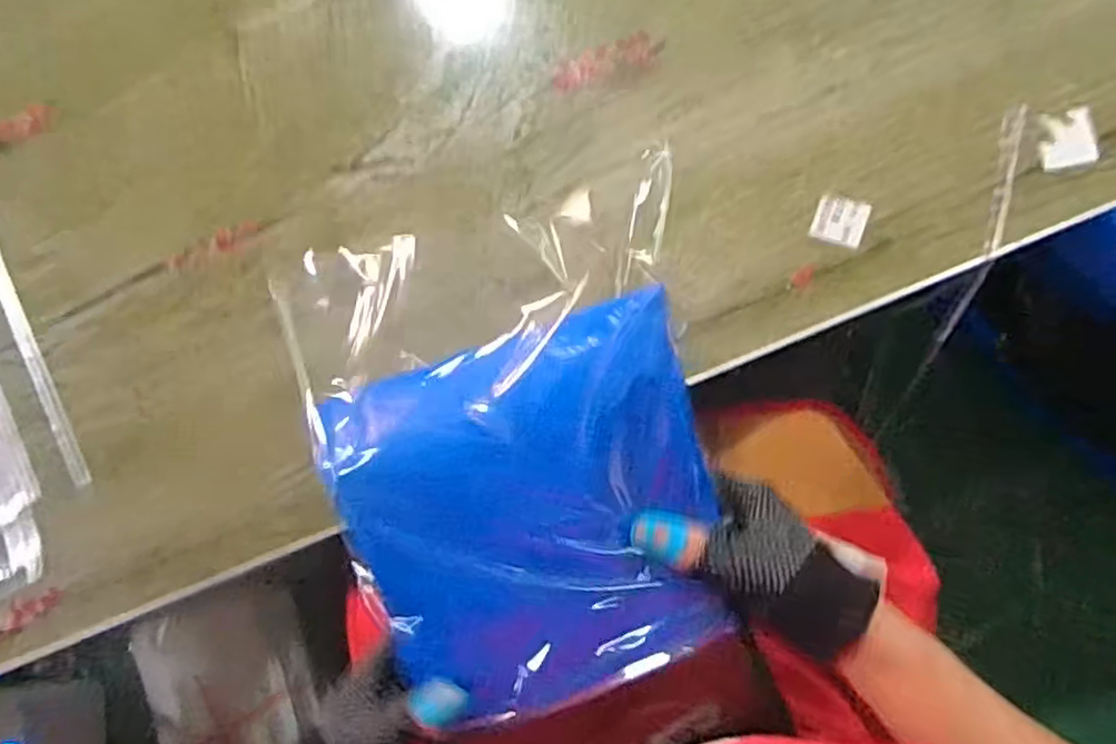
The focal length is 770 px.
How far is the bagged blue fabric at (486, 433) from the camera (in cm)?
40.1
